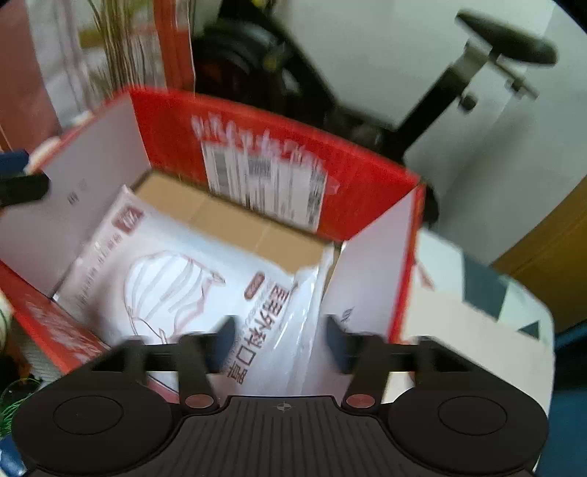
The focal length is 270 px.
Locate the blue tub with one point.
I can't spot any blue tub.

